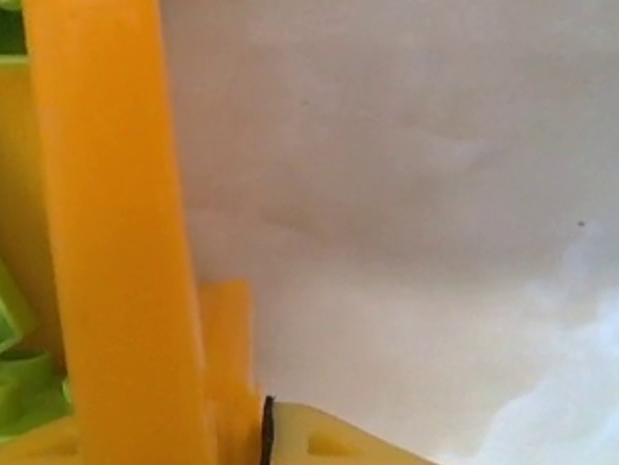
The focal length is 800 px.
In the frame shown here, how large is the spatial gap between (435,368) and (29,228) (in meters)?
0.07

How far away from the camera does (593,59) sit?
0.442 ft

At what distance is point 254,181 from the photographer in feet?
0.45

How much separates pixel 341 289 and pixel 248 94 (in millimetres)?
36

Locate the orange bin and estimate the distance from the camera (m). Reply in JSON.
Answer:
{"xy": [84, 59], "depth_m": 0.053}

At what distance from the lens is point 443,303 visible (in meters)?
0.14

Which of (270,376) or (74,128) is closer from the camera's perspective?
(74,128)

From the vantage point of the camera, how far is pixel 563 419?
0.14 m

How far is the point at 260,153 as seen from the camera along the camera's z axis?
135 millimetres

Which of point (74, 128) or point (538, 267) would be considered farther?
point (538, 267)

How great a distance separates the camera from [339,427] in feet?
0.28

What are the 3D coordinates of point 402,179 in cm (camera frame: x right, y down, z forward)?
(1.5, -0.9, 13.6)

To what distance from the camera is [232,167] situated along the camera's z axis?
0.444 feet

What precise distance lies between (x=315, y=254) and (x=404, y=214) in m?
0.02

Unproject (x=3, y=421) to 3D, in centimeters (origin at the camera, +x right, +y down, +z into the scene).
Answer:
(-4.2, 2.6, 10.8)

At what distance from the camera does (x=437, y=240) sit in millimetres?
138

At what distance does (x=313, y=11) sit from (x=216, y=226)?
0.04m
